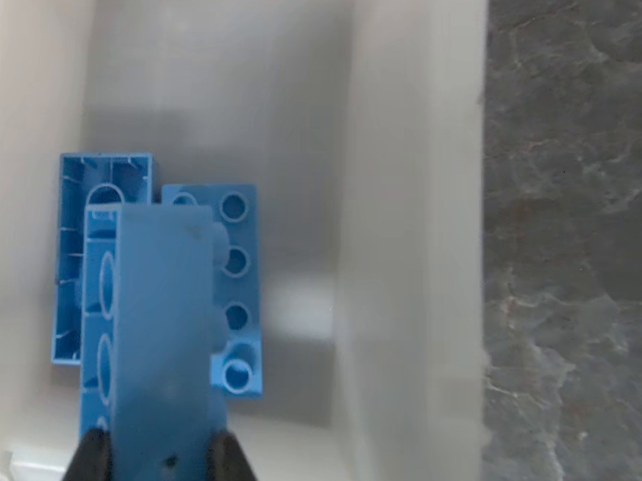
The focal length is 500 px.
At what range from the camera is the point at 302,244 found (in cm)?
18.4

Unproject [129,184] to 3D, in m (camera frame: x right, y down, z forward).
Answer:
(-0.063, -0.016, 0.154)

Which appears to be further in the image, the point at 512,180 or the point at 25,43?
the point at 512,180

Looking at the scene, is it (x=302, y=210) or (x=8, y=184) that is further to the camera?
(x=302, y=210)

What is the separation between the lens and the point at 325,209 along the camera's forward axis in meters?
0.185

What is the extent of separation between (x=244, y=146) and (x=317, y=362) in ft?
0.245

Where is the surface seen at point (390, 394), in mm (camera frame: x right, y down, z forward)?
(14, 33, 130)

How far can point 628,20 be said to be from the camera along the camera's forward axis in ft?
0.678

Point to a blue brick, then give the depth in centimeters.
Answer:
[167, 325], 8.7 centimeters

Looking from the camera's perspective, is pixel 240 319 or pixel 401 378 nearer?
pixel 401 378

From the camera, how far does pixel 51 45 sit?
0.131 meters

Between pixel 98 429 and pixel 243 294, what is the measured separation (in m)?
0.073

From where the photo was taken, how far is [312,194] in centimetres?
18.4

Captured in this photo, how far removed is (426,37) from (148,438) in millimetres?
95

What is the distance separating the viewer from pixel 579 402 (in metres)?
0.201

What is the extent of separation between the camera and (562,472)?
0.200m

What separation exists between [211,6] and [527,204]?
129 mm

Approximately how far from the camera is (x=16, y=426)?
132mm
